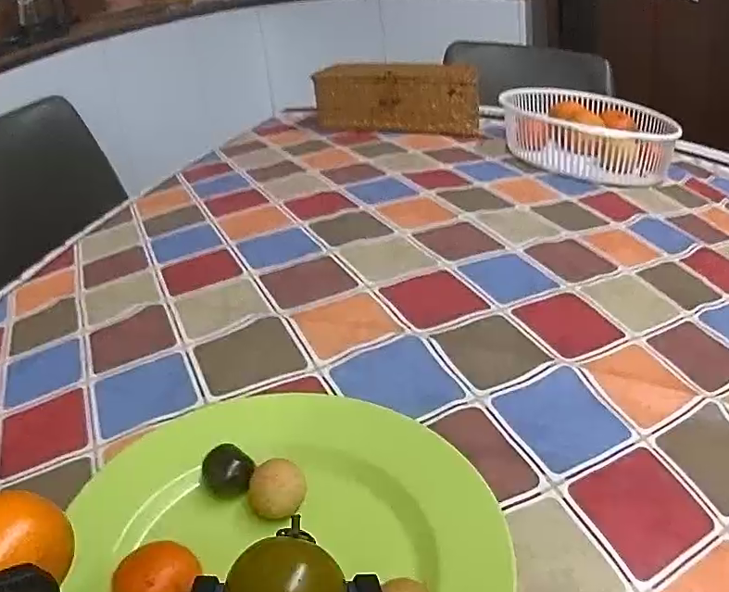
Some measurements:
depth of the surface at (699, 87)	186.8 cm
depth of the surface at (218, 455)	26.9 cm
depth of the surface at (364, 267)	48.8 cm
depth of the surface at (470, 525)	23.9 cm
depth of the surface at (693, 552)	23.6 cm
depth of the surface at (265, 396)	31.6 cm
